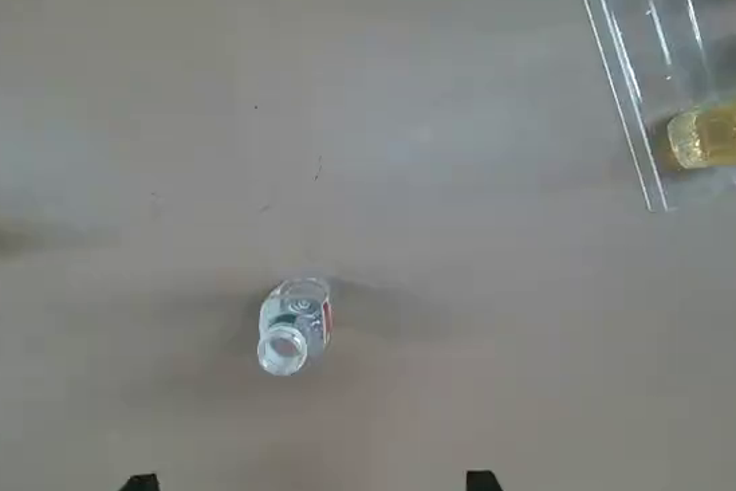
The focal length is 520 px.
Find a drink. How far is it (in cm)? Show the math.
Position in the image: (733, 133)
Edges: (718, 106), (735, 163)
Size in the image = √((735 - 718)² + (163 - 106)²) = 59 px
Physical size ≈ 5.8 cm
Depth = focal length · physical size / size in the image = 520 · 5.8 / 59 = 51.1 cm
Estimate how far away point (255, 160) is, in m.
0.588
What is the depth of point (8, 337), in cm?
63.8
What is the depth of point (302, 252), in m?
0.606
